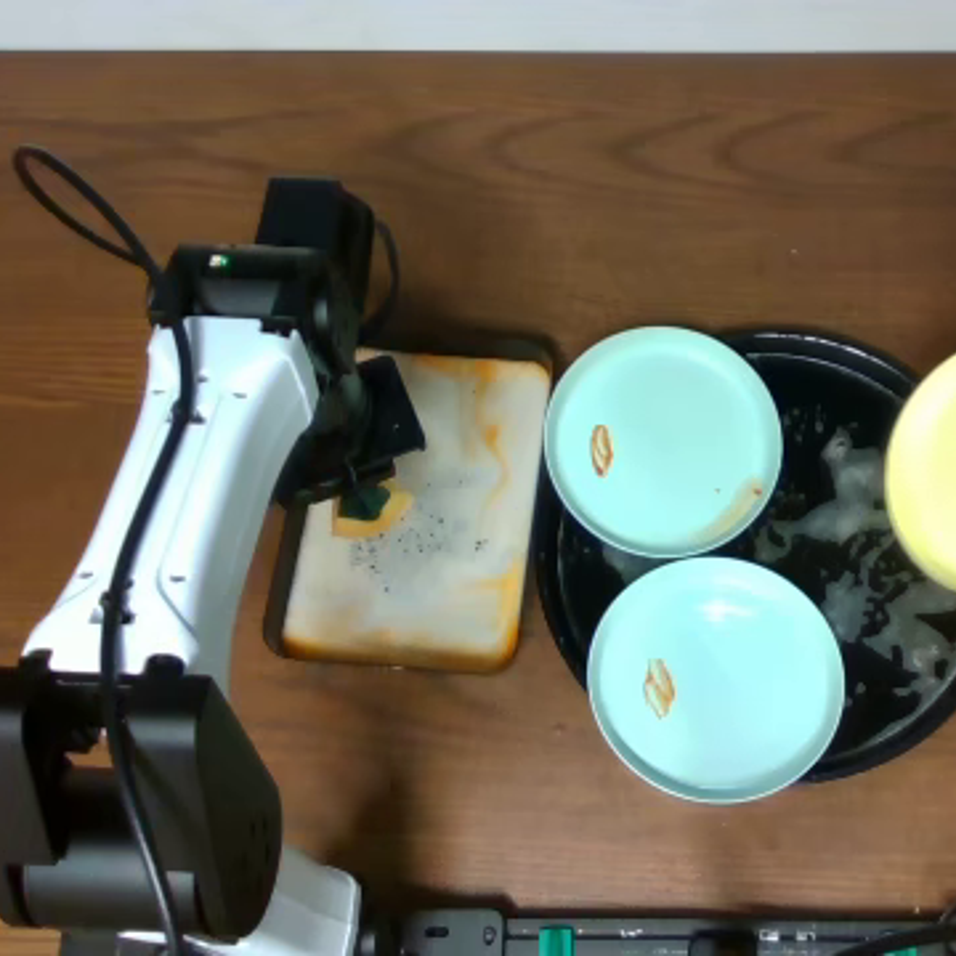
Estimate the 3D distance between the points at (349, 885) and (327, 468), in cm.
24.1
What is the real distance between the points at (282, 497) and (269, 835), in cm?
27.1
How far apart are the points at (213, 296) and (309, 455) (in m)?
0.16
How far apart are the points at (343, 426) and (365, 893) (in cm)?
27.1
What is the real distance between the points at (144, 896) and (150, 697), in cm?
8.5
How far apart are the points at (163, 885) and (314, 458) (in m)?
0.30
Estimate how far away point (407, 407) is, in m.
0.74
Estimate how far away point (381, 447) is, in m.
0.73
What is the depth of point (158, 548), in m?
0.47
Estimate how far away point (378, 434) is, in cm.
73.4
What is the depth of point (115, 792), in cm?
46.7
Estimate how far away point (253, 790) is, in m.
0.48
